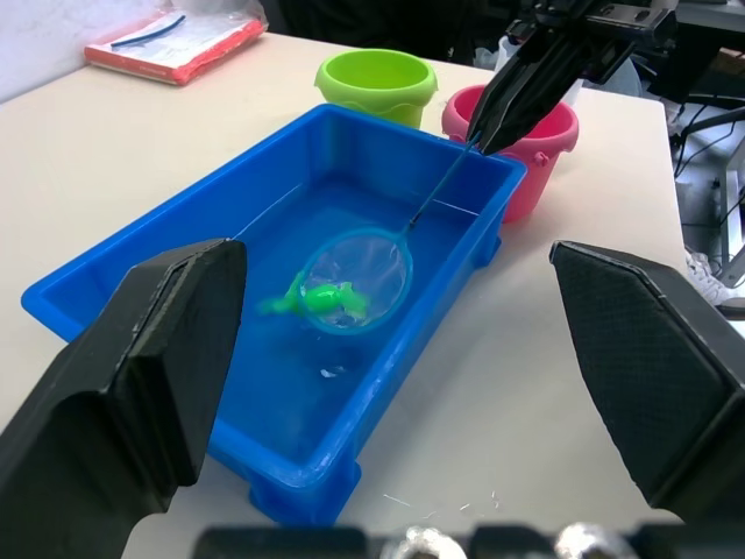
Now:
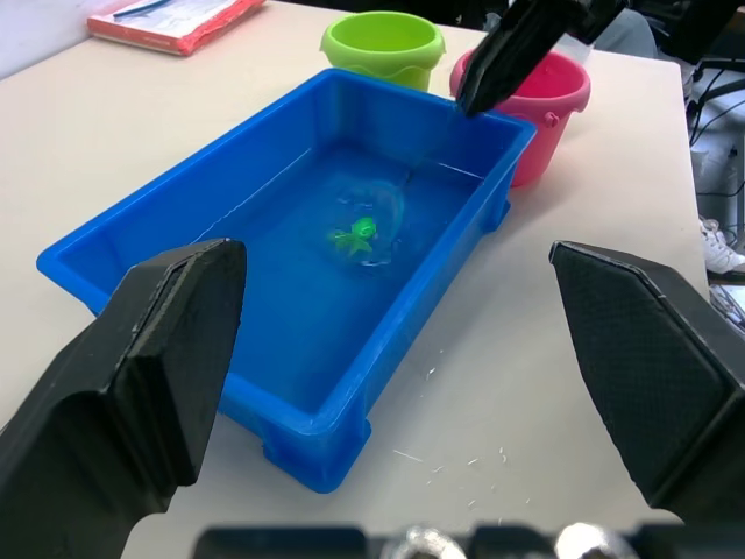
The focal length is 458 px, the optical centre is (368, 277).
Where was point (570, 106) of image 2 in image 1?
[560, 146]
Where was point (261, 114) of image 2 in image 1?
[255, 149]
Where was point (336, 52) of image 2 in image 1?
[331, 88]
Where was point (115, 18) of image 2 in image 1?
[113, 47]
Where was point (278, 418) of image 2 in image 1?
[266, 471]
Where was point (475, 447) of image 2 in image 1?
[466, 492]
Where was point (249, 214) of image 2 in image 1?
hidden
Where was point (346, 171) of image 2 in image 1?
[338, 205]
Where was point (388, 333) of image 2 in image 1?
[379, 378]
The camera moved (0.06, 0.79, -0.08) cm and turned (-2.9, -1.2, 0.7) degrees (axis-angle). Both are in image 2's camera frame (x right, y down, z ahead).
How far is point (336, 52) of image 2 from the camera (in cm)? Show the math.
Match in image 1: (331, 88)
Lens distortion: small
With the camera's turn undone = (331, 88) rotated by (2.9, 1.2, -0.7) degrees = (337, 61)
Disparity in y = 61 - 52 = 9 px, too small to triangulate
Estimated depth ≈ 38.0 cm
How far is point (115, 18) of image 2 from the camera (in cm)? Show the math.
Match in image 1: (113, 47)
Lens distortion: small
With the camera's turn undone = (113, 47) rotated by (2.9, 1.2, -0.7) degrees = (116, 23)
Disparity in y = 23 - 18 = 5 px, too small to triangulate
Estimated depth ≈ 59.9 cm
